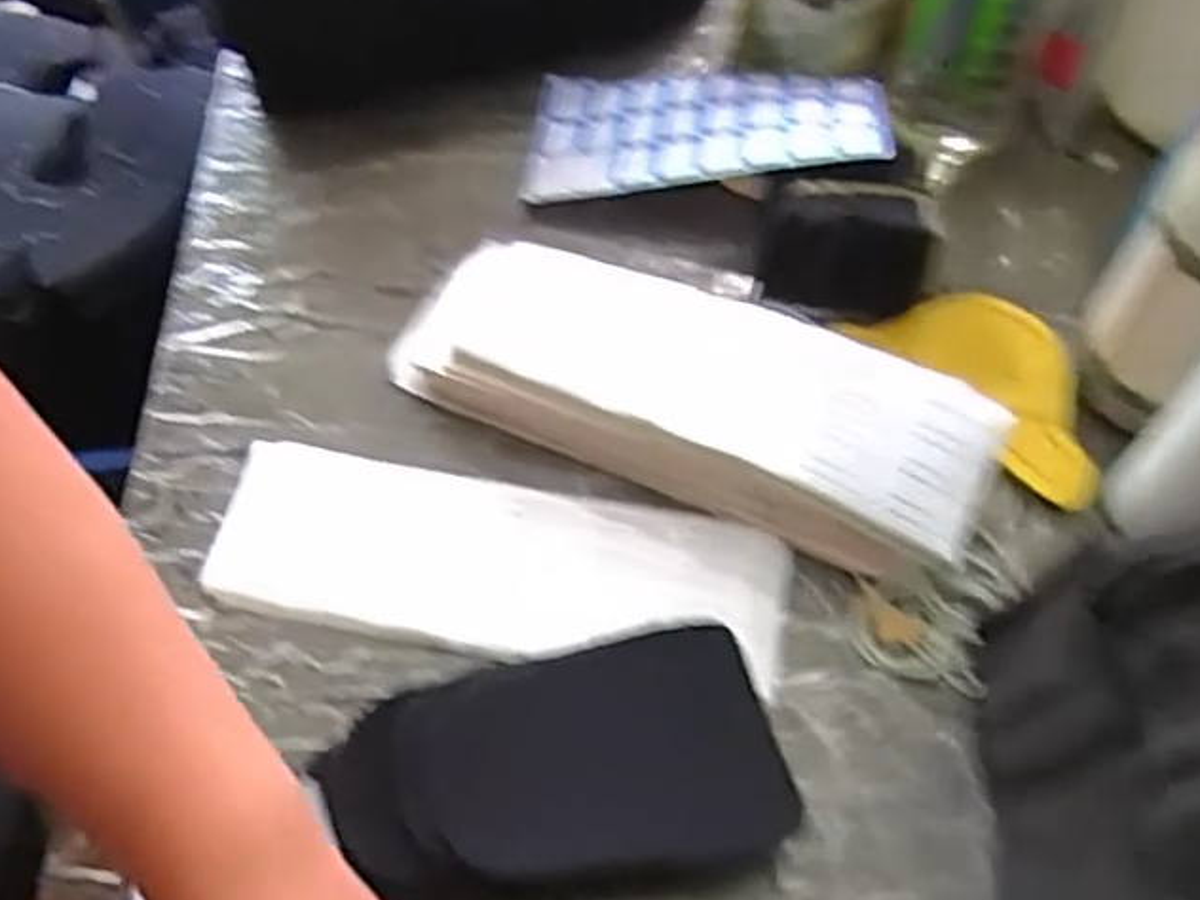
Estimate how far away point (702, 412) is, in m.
0.518
